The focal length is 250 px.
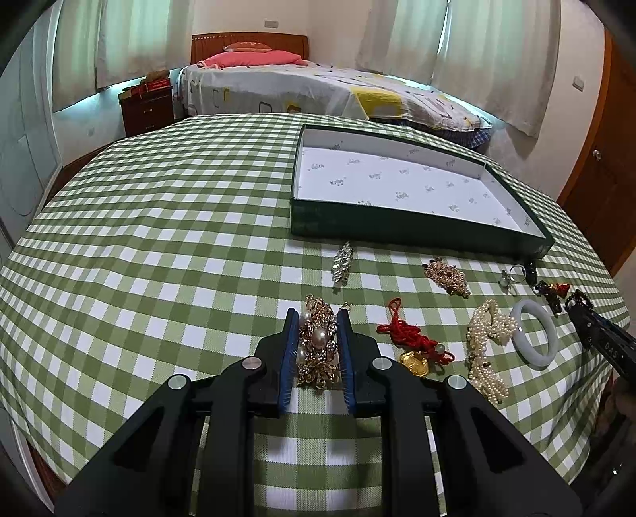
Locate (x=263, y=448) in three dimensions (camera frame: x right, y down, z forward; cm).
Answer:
(-2.7, 9.3, 9.0)

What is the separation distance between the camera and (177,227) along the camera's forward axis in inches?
7.51

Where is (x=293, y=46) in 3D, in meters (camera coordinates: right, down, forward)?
(-0.279, -2.324, 1.957)

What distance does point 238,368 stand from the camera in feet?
0.231

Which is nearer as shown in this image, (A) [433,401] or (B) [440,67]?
(A) [433,401]

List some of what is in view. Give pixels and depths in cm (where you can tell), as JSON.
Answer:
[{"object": "gold brooch", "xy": [447, 276], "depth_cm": 18.0}, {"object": "green checked tablecloth", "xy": [159, 239], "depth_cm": 17.8}, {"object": "pearl strand", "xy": [485, 338]}, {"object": "silver brooch", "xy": [342, 259], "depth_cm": 17.8}, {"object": "open dark green box", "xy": [417, 233], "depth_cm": 19.5}, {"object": "red knotted cord", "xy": [410, 338]}]

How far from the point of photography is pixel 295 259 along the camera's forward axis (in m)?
0.181

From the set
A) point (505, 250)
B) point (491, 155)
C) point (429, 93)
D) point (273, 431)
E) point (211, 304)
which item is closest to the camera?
point (273, 431)

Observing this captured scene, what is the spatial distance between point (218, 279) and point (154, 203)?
0.134 meters

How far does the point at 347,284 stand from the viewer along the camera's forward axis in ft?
0.558

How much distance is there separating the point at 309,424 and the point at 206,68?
2170 millimetres

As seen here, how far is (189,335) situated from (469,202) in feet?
1.147

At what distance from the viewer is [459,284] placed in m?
0.175

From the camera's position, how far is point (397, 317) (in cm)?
14.6

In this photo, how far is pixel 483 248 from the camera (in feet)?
0.685

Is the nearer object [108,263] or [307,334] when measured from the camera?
[307,334]

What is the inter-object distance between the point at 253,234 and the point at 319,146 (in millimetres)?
207

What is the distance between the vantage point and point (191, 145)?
0.321 m
